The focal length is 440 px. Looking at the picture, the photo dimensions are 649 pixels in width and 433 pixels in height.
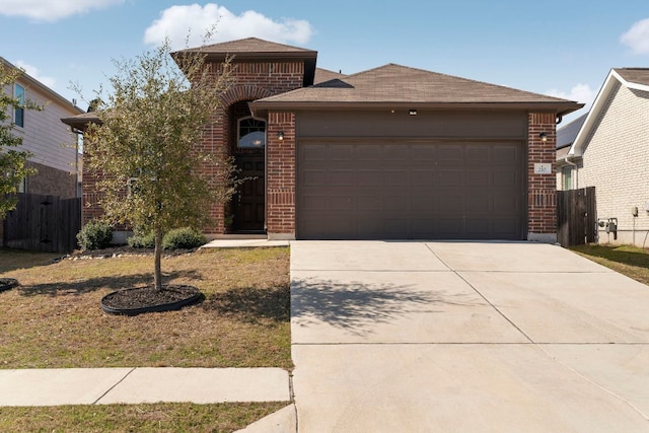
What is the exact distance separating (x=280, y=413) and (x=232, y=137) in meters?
11.1

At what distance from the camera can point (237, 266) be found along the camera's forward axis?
8891 mm

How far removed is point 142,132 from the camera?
20.2 ft

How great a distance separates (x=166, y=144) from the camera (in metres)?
6.28

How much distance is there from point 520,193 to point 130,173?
9274mm

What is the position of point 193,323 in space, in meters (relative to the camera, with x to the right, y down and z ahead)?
(-1.71, 1.40, 5.74)

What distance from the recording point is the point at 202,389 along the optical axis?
3.83 metres

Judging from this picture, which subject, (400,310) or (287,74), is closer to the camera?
(400,310)

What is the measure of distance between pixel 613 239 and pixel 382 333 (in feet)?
46.2

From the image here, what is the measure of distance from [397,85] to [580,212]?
274 inches

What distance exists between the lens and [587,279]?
7.89m

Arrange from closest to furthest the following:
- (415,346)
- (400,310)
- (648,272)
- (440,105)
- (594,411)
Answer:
(594,411) < (415,346) < (400,310) < (648,272) < (440,105)

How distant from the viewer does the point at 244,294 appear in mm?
7023

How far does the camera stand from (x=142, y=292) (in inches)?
269

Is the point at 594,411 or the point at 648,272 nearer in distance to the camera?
the point at 594,411

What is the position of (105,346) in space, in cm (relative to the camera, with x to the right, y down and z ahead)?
(-247, 147, 500)

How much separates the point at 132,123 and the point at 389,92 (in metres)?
7.35

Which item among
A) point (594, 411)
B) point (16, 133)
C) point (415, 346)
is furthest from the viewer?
point (16, 133)

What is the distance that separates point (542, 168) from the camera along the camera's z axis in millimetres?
11164

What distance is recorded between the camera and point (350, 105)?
11.0 meters

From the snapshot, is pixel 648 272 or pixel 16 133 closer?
pixel 648 272

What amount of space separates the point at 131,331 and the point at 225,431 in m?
2.86

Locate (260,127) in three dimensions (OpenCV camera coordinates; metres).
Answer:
(-2.01, -2.79, 13.82)
